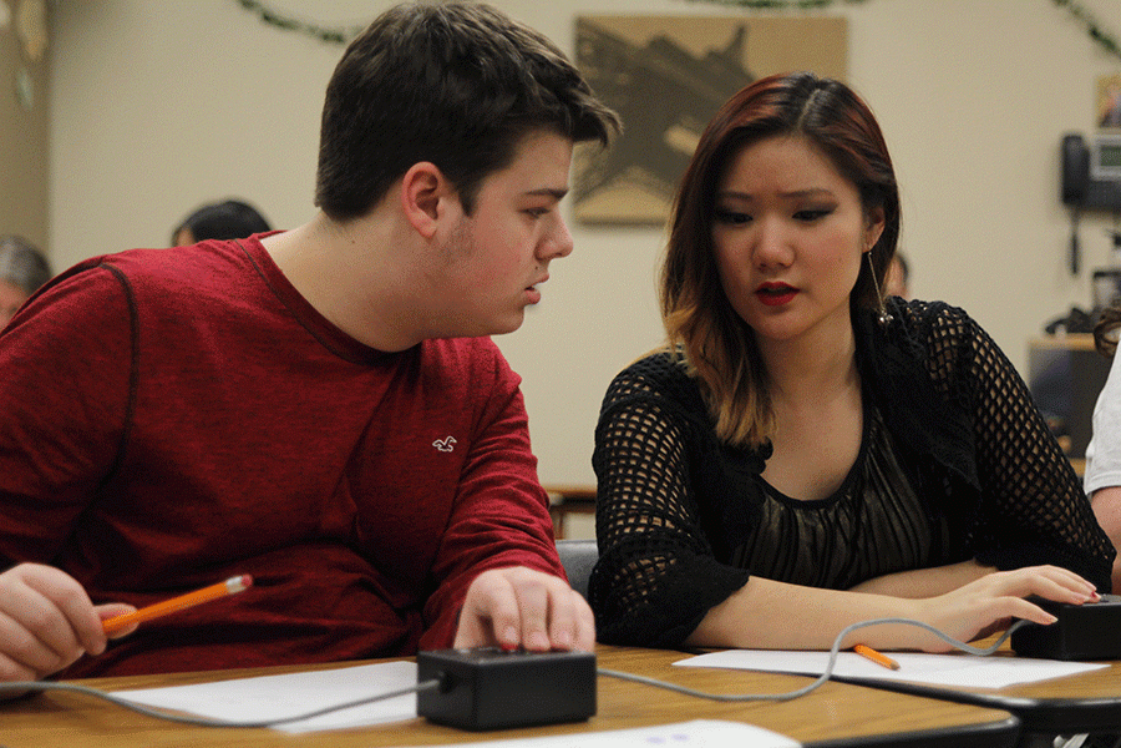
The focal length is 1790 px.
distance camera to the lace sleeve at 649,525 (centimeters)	153.4
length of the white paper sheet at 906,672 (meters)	0.315
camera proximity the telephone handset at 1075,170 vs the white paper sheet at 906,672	white paper sheet
